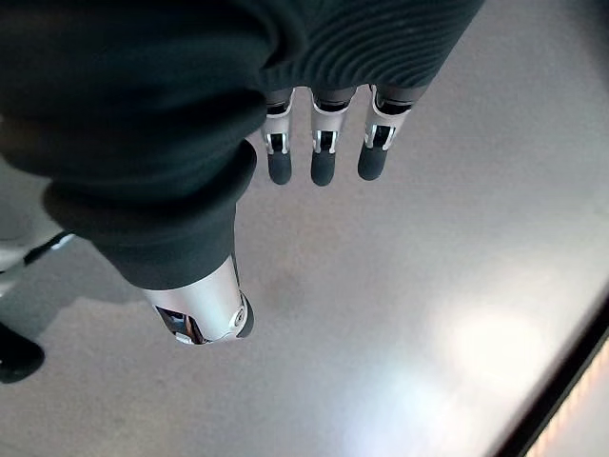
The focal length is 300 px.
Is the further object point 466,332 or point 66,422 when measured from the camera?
point 466,332

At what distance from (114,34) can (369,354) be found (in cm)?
68.4

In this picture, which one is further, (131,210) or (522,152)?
(522,152)

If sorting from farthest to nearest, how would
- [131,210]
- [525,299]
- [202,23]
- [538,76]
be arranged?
[525,299], [538,76], [131,210], [202,23]

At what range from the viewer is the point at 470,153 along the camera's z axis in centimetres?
61.6

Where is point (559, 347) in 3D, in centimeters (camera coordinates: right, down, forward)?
(69.3, 27.2, 77.0)

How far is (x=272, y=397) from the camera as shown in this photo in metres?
0.60

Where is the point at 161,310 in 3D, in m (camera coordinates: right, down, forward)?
(-0.050, 0.027, 0.117)

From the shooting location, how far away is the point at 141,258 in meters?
0.09

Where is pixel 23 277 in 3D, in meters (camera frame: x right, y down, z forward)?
(-0.413, 0.055, 0.467)

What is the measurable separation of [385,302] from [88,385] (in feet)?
1.87

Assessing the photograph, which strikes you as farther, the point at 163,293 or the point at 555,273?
the point at 555,273

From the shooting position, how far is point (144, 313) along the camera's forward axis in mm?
519

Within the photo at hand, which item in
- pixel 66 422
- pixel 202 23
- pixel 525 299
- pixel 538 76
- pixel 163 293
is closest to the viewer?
pixel 202 23

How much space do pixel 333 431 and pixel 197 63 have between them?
75.4 centimetres

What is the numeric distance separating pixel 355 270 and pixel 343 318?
101 millimetres

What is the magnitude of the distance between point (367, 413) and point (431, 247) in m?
0.39

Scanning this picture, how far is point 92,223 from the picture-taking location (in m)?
0.07

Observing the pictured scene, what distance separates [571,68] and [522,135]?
19.2 cm

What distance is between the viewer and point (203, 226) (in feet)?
0.26

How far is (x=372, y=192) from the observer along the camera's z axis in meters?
0.58

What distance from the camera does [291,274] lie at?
568 millimetres

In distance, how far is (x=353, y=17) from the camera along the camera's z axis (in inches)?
2.68
